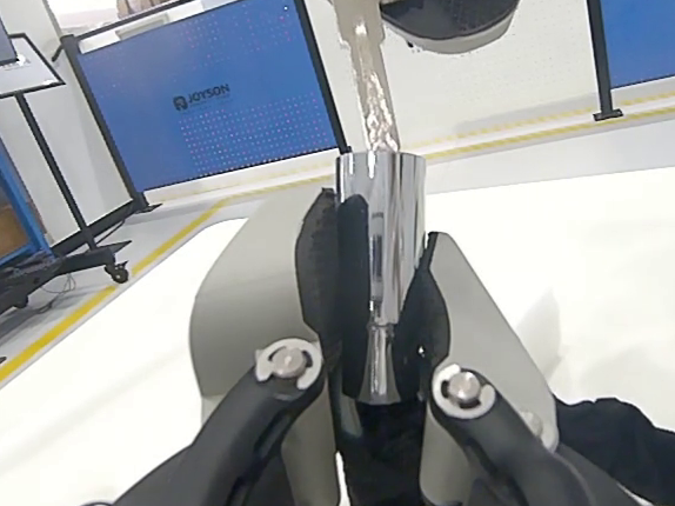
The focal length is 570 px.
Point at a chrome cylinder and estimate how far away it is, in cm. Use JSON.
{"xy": [382, 188], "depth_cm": 11.7}
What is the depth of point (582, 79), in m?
2.849
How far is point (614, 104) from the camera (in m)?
2.909
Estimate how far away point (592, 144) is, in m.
2.621
